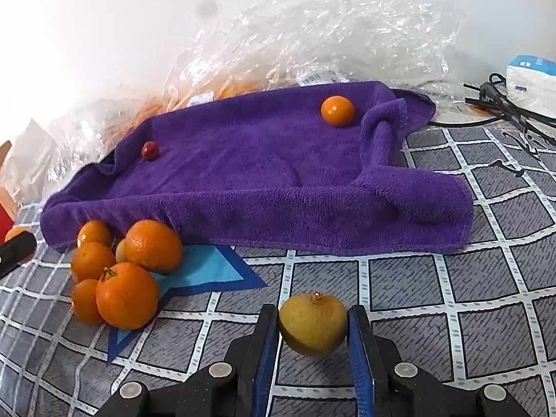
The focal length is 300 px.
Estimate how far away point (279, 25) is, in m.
0.362
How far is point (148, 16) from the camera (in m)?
0.366
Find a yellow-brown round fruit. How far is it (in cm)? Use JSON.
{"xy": [313, 320], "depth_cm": 10.5}
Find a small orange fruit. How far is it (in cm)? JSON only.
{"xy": [128, 291], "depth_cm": 14.2}
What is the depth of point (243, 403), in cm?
6.5
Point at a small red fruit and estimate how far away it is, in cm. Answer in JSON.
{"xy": [150, 152], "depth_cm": 31.3}
